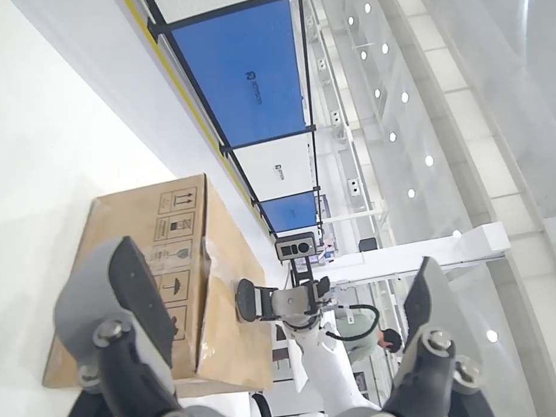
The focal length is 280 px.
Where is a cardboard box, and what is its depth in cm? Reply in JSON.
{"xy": [197, 252], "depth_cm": 30.1}
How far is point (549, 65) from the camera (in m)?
3.792
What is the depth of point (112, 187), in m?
0.420
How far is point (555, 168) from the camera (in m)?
4.137
